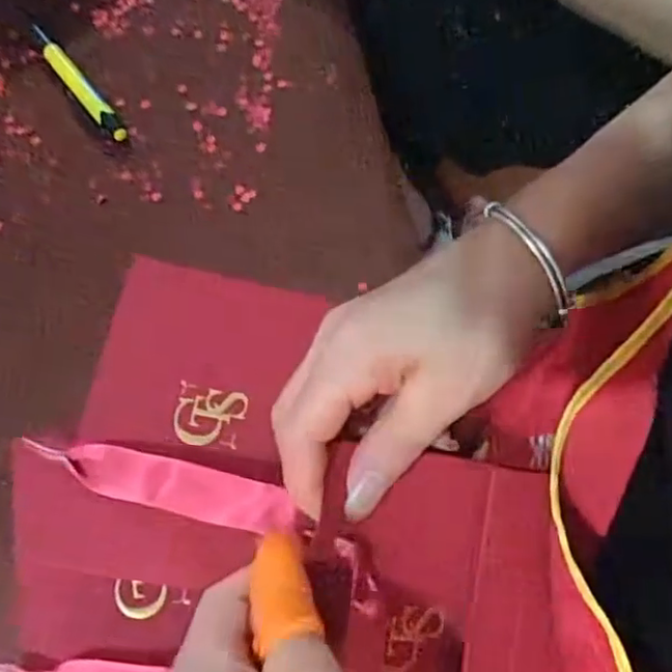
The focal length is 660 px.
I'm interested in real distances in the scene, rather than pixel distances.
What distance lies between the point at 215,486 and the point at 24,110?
252 mm

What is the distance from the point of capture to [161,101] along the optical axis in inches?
14.70

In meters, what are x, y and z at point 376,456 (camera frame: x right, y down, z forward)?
(0.014, 0.042, 0.231)

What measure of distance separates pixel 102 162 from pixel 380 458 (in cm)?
23.5

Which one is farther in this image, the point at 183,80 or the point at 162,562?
the point at 183,80

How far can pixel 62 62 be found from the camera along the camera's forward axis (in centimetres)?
37.4

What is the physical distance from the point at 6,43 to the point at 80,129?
7.5 cm

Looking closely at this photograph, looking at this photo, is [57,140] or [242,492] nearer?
[242,492]

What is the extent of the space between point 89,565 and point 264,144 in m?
0.23

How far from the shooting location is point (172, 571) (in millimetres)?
262

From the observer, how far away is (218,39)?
1.285 ft

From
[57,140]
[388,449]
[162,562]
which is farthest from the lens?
[57,140]

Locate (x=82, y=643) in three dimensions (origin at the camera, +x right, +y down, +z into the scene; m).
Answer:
(-0.101, 0.122, 0.261)

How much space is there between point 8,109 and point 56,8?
73mm

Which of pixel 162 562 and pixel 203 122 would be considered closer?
pixel 162 562

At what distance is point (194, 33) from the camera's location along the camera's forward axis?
393 millimetres

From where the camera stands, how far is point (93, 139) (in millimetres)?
362

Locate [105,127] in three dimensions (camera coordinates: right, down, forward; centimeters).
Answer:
(-12.7, -11.5, 36.4)

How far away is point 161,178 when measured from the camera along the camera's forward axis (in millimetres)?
355

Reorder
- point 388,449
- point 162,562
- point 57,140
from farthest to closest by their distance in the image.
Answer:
point 57,140, point 162,562, point 388,449

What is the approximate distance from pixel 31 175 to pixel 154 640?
24.7 cm

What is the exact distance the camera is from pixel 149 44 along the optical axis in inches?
15.24

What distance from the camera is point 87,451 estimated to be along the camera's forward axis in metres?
0.26
